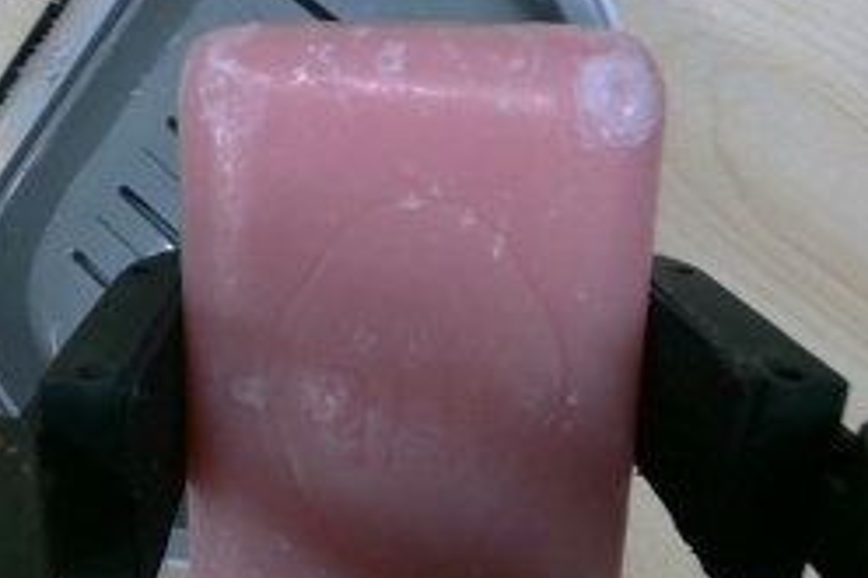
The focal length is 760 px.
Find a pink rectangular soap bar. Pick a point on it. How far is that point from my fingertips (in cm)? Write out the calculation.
Where the fingertips would meet: at (398, 299), depth ≈ 11.2 cm
Pink rectangular soap bar: at (418, 159), depth ≈ 7.7 cm
Ahead = object depth - fingertip depth = 7.7 - 11.2 = -3.5 cm
Right of the fingertips ≈ -0.1 cm
Down from the fingertips ≈ -1.6 cm
Distance = √(ahead² + right² + down²) = √((-3.5)² + (-0.1)² + (-1.6)²) = 3.8 cm
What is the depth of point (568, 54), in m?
0.076
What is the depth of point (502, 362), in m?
0.080
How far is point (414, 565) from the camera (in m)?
0.084
